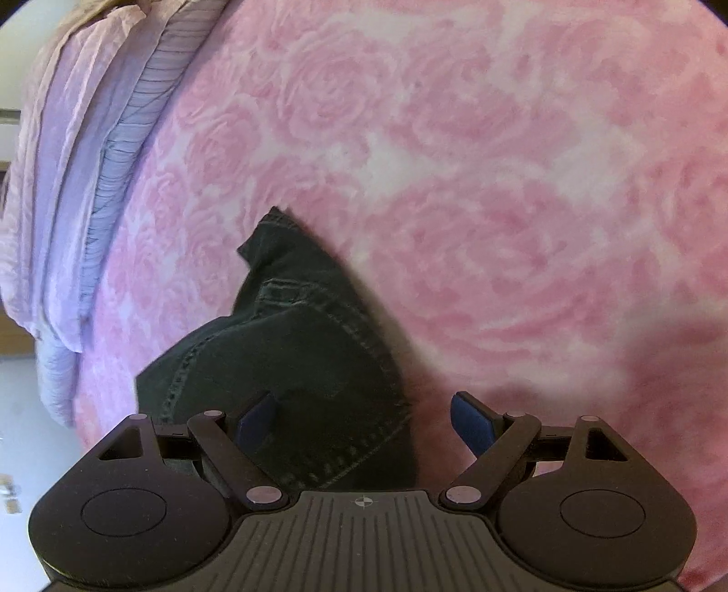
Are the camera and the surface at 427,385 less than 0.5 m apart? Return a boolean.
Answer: True
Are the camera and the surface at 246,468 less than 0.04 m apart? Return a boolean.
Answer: False
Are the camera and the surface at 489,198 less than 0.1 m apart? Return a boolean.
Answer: False
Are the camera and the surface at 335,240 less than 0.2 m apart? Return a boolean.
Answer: False
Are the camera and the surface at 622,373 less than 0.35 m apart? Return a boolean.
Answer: True
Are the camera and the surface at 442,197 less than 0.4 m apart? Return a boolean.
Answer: True
